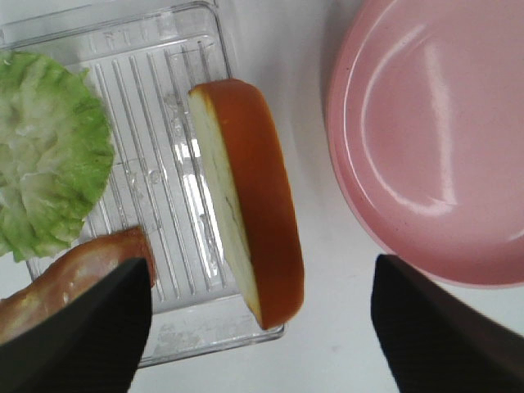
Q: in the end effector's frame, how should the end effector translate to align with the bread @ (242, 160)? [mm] Needs 5 millimetres left and 32 millimetres up to point at the bread @ (242, 160).
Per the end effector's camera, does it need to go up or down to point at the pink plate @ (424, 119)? Needs to go up.
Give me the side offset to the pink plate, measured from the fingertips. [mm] Something like 108 millimetres right.
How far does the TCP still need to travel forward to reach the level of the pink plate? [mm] The pink plate is 155 millimetres ahead.
